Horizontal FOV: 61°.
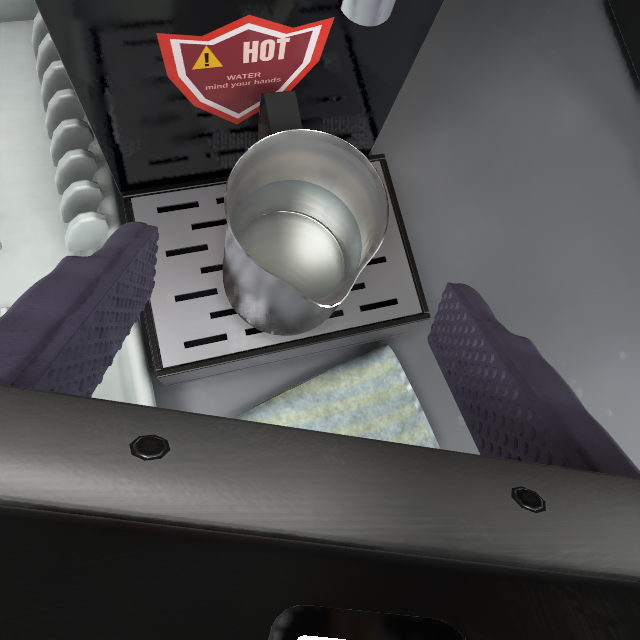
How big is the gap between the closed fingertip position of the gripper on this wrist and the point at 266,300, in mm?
71

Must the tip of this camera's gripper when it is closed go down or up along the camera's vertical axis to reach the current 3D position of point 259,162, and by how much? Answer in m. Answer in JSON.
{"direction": "up", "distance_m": 0.058}

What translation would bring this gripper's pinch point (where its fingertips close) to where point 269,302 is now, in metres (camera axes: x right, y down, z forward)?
(-0.017, 0.003, 0.069)

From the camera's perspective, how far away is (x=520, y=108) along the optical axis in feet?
1.452

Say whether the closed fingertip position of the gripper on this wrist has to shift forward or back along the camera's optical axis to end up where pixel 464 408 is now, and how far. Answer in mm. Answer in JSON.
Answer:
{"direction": "back", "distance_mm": 31}

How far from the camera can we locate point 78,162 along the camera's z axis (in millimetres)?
314

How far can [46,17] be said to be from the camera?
188 millimetres

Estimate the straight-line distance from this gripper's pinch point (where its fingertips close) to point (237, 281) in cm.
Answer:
8.3

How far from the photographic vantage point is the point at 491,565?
6.2cm

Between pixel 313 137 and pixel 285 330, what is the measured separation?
0.107 m

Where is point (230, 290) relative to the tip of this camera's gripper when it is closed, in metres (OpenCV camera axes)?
(-0.041, -0.004, 0.103)

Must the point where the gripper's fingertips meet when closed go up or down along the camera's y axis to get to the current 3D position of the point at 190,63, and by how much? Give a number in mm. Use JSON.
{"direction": "up", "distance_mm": 96}

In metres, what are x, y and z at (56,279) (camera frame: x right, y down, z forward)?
(-0.060, -0.009, 0.124)

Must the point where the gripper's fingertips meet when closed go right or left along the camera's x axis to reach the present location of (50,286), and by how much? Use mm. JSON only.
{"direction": "left", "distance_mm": 53}

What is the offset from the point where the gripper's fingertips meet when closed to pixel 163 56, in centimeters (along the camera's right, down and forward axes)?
(-5.7, -9.5, 3.4)

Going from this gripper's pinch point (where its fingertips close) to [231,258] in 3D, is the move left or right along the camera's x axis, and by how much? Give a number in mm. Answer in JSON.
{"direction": "left", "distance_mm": 34}

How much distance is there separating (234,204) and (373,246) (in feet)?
0.227

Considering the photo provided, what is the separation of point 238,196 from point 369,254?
7.0 centimetres

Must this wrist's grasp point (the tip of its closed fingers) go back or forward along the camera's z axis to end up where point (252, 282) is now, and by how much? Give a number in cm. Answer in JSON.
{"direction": "forward", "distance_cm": 5.7}

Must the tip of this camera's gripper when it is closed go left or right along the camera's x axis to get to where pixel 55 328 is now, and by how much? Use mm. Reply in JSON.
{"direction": "left", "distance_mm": 45}
